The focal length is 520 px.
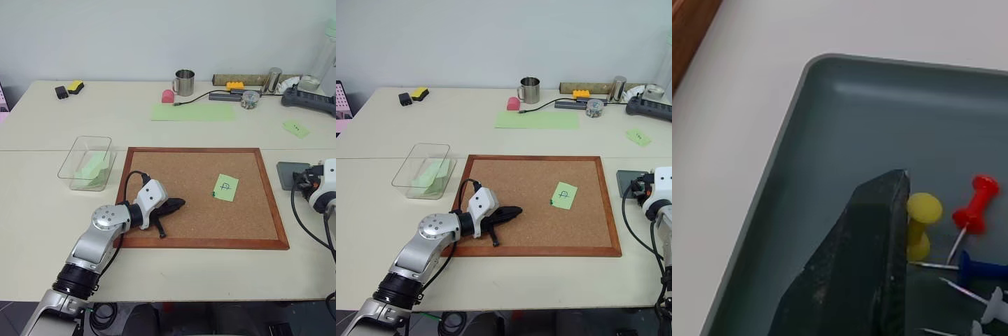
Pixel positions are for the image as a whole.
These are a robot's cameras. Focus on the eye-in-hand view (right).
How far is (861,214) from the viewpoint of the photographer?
2.99 inches

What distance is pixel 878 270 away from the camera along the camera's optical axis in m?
0.065

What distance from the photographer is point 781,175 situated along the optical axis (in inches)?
5.23

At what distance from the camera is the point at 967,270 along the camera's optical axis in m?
0.114

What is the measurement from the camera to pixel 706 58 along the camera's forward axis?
0.163m

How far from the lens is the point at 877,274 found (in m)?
0.064

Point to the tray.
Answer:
[937,116]

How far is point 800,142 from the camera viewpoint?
139 millimetres

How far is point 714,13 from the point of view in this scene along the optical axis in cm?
17.6

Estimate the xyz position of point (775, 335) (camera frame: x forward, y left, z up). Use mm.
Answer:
(63, 7, -20)
